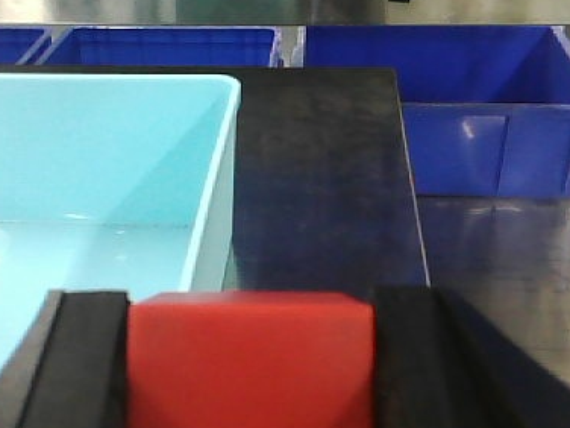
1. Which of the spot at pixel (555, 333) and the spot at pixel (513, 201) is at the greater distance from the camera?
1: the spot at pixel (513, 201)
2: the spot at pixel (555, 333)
1
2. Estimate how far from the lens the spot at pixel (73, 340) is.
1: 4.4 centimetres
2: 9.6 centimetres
2
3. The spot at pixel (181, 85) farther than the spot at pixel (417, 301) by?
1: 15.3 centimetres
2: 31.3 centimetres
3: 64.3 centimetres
2
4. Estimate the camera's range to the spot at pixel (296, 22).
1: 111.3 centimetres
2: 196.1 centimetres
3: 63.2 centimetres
3
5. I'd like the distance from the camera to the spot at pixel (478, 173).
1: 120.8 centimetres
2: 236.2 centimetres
1
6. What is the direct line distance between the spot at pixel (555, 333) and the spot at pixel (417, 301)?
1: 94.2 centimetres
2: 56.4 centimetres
1
